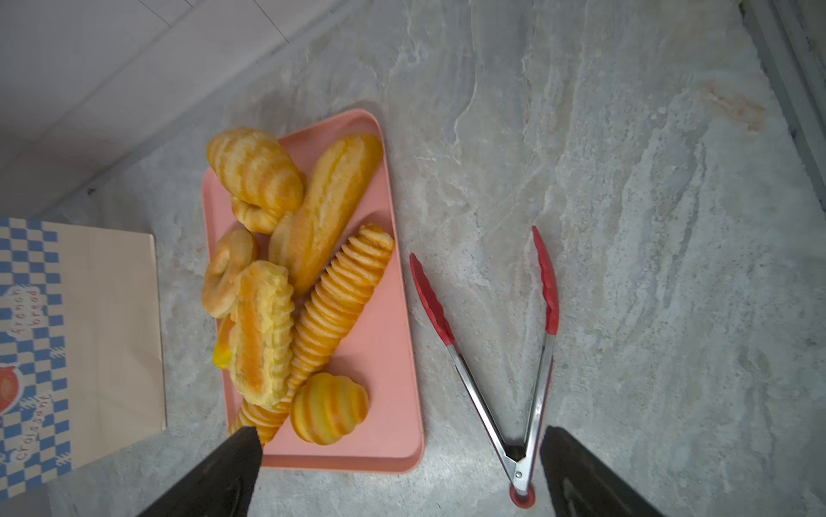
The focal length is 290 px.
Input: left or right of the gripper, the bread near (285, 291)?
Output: left
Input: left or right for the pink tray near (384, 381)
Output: left
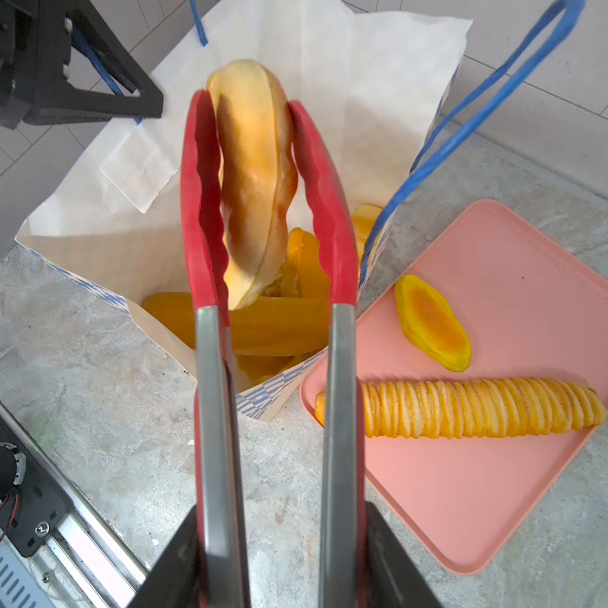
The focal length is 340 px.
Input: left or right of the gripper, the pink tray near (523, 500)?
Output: right
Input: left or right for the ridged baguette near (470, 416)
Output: right
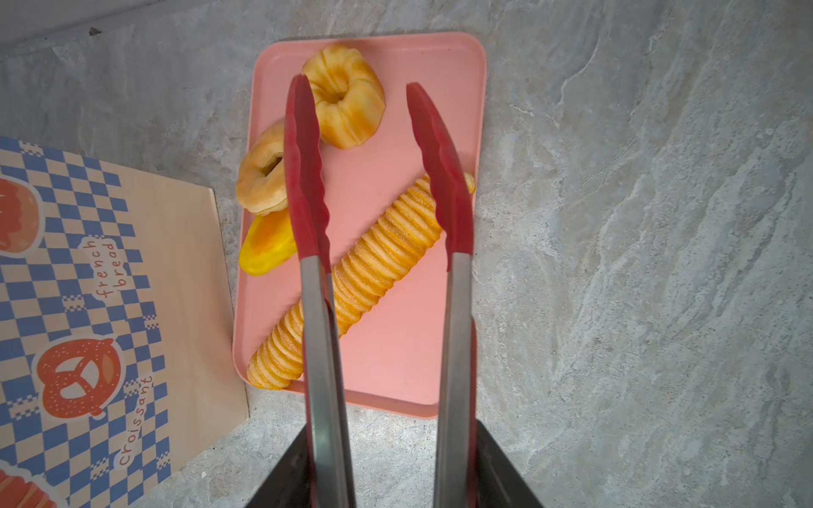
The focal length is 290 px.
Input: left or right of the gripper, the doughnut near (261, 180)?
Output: left
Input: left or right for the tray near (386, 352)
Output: left
